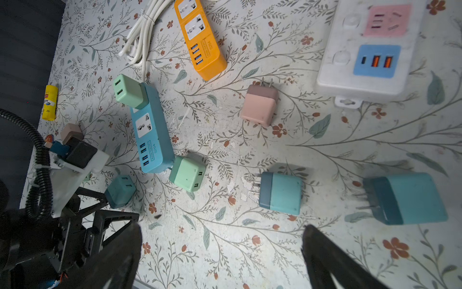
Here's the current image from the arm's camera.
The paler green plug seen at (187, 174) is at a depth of 24.4 cm.
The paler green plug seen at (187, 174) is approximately 5.1 cm in width.
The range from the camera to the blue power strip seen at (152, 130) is 28.1 cm.
